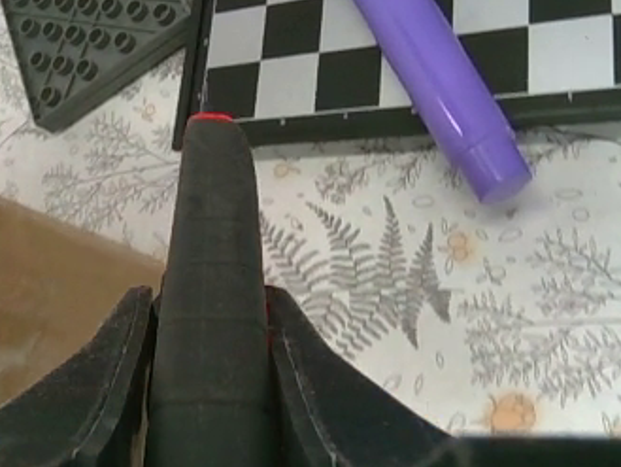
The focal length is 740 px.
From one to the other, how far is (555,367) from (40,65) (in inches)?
14.48

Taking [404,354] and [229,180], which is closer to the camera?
[229,180]

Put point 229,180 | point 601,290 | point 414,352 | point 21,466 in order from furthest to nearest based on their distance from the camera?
point 414,352, point 601,290, point 229,180, point 21,466

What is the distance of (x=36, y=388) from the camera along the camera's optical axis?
0.298ft

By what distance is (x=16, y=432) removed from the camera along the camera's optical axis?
7.6 cm

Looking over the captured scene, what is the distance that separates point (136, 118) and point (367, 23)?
16.3 cm

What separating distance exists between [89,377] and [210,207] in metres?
0.051

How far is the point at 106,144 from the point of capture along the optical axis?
47.2 cm

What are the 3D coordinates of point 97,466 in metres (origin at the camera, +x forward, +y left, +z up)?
(0.071, 0.021, -0.023)

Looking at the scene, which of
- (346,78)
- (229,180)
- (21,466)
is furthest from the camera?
(346,78)

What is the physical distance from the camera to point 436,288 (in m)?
0.369

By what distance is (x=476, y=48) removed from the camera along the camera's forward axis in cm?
37.1

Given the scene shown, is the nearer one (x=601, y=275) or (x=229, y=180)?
(x=229, y=180)

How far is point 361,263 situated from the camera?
1.268 feet

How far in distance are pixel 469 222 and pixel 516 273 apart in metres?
0.033

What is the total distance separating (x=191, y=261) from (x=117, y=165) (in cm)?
35.6

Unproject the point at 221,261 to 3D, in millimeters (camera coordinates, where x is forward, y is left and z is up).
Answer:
(126, 15, -5)

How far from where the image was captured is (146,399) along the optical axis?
0.109 metres

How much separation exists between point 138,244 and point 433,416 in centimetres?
19.8

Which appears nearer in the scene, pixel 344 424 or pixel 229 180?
pixel 344 424

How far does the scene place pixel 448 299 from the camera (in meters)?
0.366

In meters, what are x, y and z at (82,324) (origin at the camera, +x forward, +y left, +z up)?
(0.260, 0.082, -0.033)

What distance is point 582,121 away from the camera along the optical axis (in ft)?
1.165
